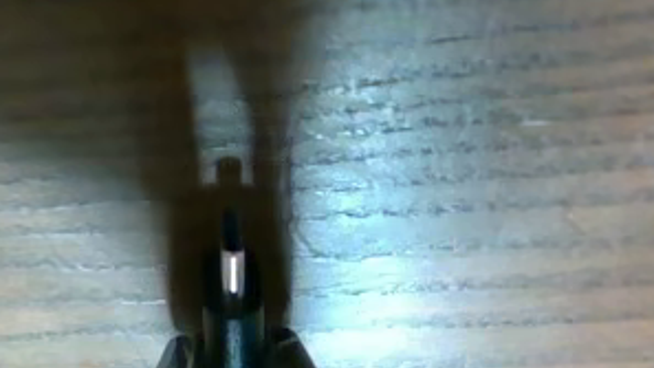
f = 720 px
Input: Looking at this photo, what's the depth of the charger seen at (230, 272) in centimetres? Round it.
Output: 8 centimetres.
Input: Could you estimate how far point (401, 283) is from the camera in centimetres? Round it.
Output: 9 centimetres.
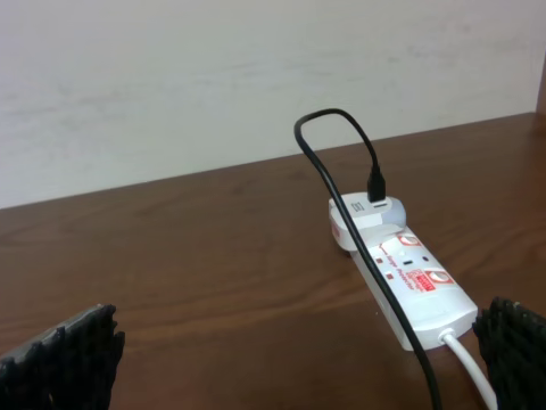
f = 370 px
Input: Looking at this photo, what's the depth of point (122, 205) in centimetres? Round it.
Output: 56 centimetres.
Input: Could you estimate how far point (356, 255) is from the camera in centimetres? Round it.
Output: 35 centimetres.
